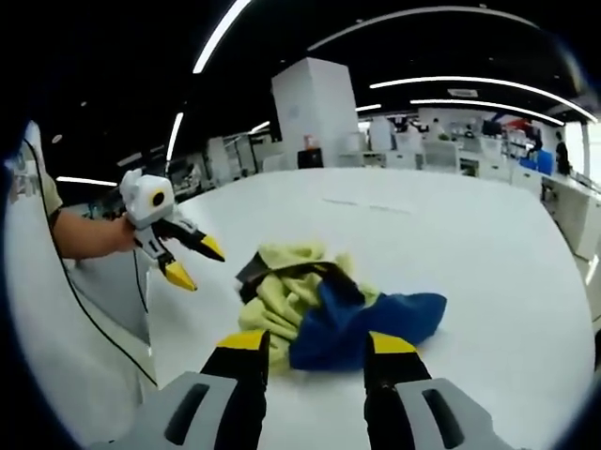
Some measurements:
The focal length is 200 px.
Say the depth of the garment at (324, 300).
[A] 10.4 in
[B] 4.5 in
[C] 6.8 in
C

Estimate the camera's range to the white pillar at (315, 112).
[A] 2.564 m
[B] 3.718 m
A

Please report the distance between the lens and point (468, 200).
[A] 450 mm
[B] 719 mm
A

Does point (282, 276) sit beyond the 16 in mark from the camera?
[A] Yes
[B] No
B

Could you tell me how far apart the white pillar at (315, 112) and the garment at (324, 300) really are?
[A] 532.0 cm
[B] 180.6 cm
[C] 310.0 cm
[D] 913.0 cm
C

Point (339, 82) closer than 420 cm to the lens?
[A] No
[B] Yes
B

